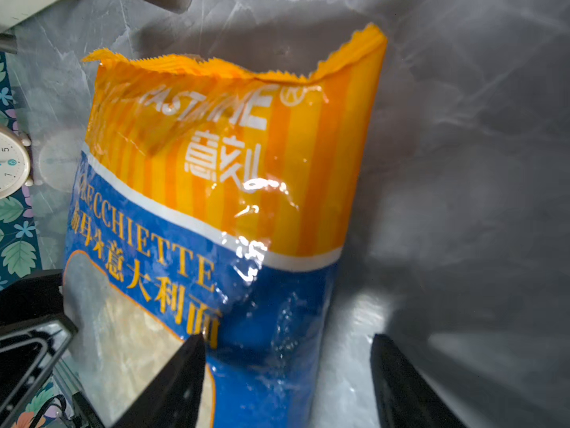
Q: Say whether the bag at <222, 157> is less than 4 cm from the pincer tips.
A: no
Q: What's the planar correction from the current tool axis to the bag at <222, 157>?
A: left by 1.8 cm, up by 6.1 cm
